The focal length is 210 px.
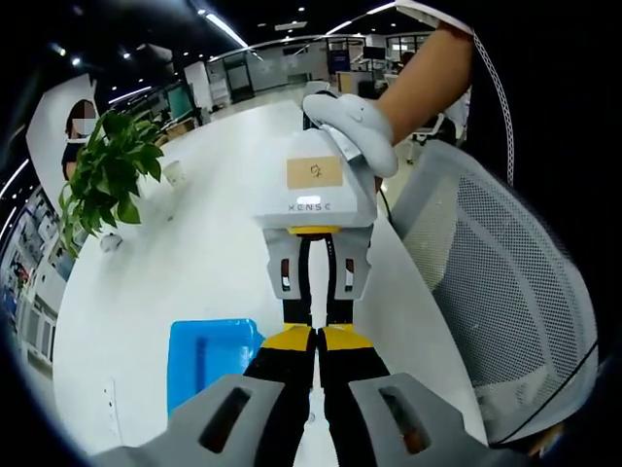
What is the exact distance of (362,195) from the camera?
0.309 ft

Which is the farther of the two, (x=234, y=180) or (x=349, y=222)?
(x=234, y=180)

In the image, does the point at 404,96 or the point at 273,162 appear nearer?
the point at 273,162

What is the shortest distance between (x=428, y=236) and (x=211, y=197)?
49.3 cm

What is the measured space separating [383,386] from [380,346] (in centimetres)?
18.9

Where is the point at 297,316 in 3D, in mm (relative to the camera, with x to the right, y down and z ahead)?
(-14, 68, 161)

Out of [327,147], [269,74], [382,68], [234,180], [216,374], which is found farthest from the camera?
[269,74]

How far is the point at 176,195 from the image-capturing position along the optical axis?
52.3 cm

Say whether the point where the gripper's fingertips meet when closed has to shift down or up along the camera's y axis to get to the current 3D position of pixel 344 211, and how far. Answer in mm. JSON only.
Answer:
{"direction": "up", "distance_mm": 69}

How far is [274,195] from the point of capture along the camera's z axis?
3.64 inches

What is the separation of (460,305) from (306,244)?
25.3cm

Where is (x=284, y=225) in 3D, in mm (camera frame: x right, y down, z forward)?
(-15, -5, 99)

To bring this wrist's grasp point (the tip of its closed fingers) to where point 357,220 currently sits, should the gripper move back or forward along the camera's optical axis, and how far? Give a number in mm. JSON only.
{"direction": "back", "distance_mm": 18}

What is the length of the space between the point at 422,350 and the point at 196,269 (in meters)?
0.373

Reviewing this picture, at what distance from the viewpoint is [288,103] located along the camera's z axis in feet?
3.875

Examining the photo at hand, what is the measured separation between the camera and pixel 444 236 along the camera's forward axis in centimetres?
27.1

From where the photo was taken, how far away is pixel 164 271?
0.325 m

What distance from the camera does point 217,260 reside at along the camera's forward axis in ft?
1.083

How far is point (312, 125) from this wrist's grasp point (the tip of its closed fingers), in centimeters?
13.4

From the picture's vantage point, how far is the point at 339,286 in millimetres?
157

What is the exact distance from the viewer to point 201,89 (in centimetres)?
393.2

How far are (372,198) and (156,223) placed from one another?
57.1cm

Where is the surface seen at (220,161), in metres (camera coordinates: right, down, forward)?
(-0.330, -0.259, 0.629)

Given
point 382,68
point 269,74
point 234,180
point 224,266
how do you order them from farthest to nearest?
point 269,74
point 382,68
point 234,180
point 224,266

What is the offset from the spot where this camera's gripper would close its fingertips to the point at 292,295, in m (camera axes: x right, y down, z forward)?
(-0.022, -0.010, 0.046)

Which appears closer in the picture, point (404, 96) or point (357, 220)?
point (357, 220)

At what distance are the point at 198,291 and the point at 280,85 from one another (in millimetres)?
6596
